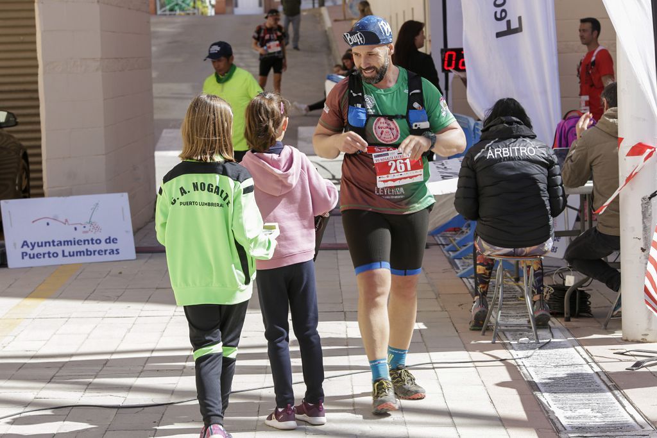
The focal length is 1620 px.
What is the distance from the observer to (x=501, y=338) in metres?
10.6

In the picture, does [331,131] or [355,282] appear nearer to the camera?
[331,131]

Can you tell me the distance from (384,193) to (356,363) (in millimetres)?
1756

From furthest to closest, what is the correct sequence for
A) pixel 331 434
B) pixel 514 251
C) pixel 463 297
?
pixel 463 297
pixel 514 251
pixel 331 434

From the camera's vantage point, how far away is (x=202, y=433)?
743 centimetres

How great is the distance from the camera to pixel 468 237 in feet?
51.6

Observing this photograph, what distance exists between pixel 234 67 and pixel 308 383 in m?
8.33

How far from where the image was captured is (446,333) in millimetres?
10861

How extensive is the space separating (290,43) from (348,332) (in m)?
34.2

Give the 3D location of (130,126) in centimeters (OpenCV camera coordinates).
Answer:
(-215, -101, 1762)

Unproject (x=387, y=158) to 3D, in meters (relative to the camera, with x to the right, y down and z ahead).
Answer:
(0.30, -0.31, 8.25)

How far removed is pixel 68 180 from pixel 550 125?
4.62 meters

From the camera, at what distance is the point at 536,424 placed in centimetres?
797

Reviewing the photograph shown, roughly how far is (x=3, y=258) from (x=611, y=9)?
7.45 meters

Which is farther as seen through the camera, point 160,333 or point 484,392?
point 160,333

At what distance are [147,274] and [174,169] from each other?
23.0 feet

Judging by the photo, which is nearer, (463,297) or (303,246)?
(303,246)

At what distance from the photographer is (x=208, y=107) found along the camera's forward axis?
726 centimetres

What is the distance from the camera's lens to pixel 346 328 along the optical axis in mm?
11186

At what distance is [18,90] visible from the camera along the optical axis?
18.2 meters

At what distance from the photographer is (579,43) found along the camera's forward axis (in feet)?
60.8

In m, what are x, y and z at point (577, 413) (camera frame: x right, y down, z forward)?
(1.26, 0.98, 8.21)

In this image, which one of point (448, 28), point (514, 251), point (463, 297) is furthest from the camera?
point (448, 28)
